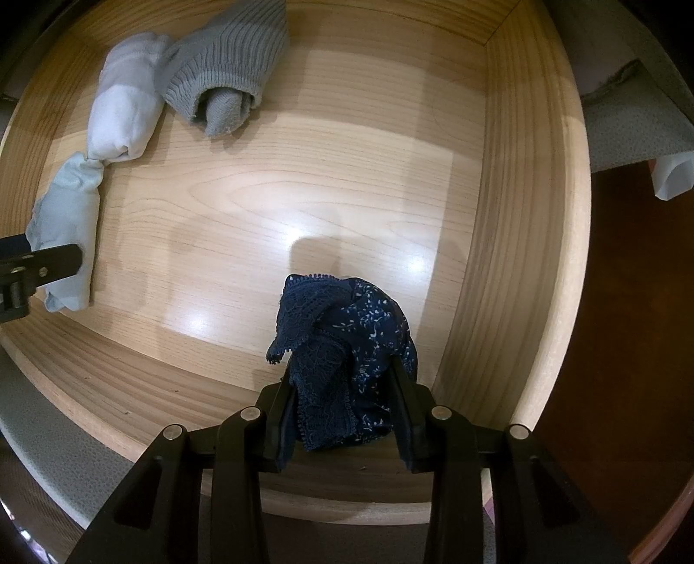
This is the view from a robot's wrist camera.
Can you tell me whether the spot at pixel (x=382, y=341) or the spot at pixel (x=353, y=127) is closer to the camera? -> The spot at pixel (x=382, y=341)
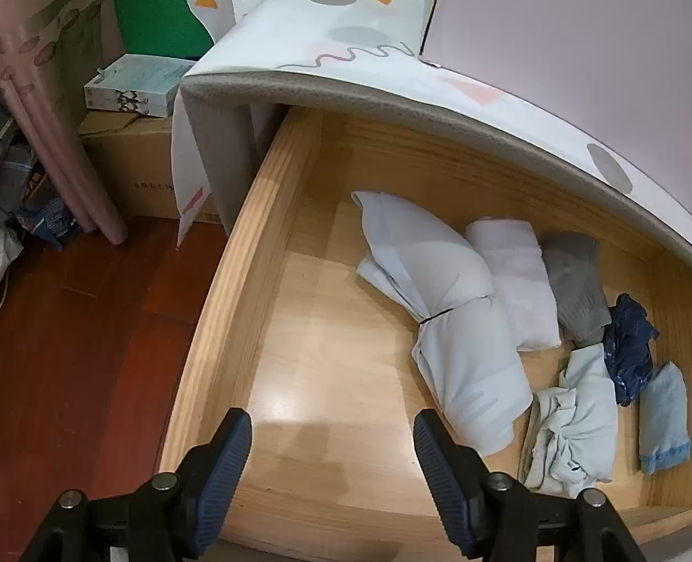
Can you tell me whether the open drawer located at (x=237, y=295) or the spot at pixel (x=186, y=504) is closer to the camera? -> The spot at pixel (x=186, y=504)
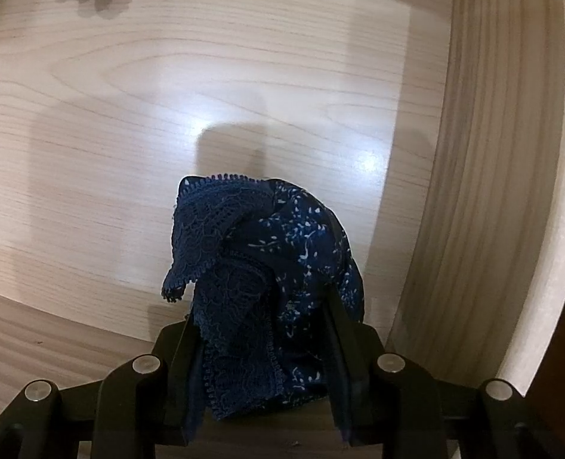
Can you tell me whether the spot at pixel (x=203, y=230) or the spot at pixel (x=399, y=396) is closer to the camera? -> The spot at pixel (x=399, y=396)
